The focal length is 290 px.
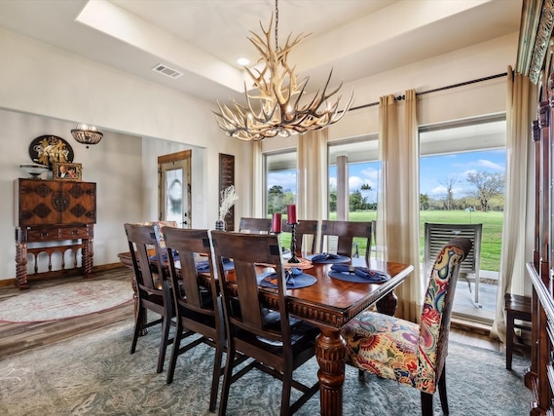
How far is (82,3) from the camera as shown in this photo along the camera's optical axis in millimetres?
2314

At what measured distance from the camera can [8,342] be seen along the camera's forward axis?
105 inches

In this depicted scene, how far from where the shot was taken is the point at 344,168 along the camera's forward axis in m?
3.89

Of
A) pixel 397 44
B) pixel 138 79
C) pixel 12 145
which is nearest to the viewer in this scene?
pixel 397 44

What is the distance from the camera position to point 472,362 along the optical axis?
230cm

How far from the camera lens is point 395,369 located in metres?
1.48

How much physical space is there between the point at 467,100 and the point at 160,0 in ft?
10.3

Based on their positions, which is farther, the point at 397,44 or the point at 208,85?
the point at 208,85

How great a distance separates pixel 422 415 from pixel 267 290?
1.09 meters

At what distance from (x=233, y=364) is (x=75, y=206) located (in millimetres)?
4698

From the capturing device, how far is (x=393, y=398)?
1871 millimetres

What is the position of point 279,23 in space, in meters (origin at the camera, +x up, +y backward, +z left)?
(1.92, -2.99, -0.03)

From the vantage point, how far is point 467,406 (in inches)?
70.5

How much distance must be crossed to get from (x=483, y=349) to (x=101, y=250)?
6.14 meters

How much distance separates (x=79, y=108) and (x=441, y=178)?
13.1 feet

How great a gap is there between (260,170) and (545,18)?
368cm

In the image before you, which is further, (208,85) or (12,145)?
(12,145)

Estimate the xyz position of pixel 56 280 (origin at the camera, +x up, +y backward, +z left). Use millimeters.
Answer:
(-1236, -4890, 3777)

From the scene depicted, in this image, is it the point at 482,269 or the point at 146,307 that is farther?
the point at 482,269

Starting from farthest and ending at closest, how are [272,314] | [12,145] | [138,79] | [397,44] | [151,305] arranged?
1. [12,145]
2. [138,79]
3. [397,44]
4. [151,305]
5. [272,314]

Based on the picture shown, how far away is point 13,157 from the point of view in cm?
463

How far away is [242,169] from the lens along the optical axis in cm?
488

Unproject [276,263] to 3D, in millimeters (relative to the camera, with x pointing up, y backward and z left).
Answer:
(-270, -1395, 5)
